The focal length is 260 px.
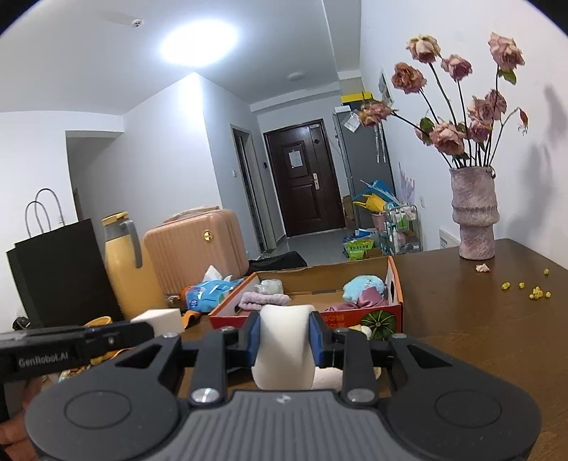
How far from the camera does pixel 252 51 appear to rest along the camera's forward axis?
240.8 centimetres

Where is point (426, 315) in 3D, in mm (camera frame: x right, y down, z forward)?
(251, 104, 413)

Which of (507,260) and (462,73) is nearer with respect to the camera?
(462,73)

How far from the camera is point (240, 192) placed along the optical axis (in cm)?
352.7

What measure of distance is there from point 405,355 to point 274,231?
182.14 inches

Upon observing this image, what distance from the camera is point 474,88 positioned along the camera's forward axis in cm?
59.0

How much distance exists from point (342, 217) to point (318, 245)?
1075 millimetres

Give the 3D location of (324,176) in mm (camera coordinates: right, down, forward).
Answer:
(729, -1483, 4712)

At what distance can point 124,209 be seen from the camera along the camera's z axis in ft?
10.78

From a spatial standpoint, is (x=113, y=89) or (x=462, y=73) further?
(x=113, y=89)

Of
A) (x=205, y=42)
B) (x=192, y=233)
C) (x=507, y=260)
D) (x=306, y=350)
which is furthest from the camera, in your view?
(x=205, y=42)

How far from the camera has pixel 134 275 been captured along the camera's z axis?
61.2 cm

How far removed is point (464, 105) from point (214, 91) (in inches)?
129.68

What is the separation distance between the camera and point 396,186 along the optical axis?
2707 mm

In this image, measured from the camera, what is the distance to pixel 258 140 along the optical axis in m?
4.48

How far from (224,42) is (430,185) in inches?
97.34

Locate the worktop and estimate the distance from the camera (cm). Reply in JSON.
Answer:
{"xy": [490, 319], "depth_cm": 33.2}

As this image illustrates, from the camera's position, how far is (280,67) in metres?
2.98
